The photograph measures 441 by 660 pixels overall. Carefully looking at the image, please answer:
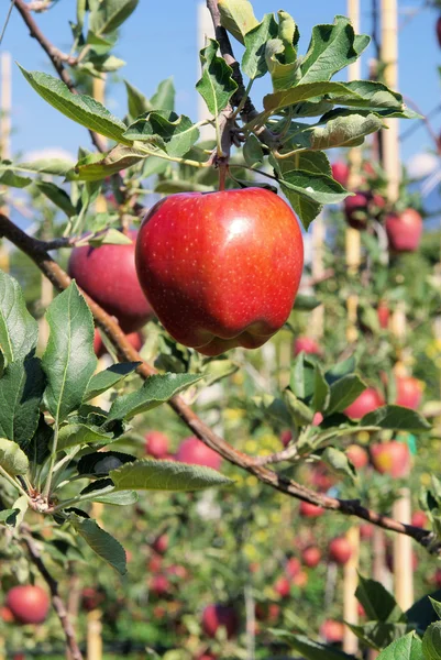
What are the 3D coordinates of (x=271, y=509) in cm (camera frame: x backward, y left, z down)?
(-308, -19, 66)

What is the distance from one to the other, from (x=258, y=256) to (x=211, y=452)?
1694 millimetres

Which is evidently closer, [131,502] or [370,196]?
[131,502]

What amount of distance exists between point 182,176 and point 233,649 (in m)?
1.97

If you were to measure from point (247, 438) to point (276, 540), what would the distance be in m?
0.73

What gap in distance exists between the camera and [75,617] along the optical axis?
285cm

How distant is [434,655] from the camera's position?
0.49 m

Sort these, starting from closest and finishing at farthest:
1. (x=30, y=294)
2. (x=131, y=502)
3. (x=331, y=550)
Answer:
(x=131, y=502), (x=331, y=550), (x=30, y=294)

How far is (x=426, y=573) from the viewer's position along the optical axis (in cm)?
423

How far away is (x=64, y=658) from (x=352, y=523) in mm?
2219

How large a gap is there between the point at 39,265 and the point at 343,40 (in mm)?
402

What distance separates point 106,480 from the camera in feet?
1.82

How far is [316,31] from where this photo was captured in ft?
1.75

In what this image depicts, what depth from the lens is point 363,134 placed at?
0.54 m

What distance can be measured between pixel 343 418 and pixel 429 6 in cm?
159

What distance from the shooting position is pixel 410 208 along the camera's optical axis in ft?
8.25

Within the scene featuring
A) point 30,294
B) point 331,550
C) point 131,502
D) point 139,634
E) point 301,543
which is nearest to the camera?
point 131,502

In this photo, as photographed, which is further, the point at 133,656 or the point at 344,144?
the point at 133,656

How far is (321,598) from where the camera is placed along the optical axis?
165 inches

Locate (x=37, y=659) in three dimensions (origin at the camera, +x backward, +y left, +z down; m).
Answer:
(-3.98, 0.87, 1.56)

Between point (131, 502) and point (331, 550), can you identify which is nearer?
point (131, 502)

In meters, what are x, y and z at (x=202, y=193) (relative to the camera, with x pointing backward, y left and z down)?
(-0.62, 0.01, -0.10)

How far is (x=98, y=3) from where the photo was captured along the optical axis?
101 cm
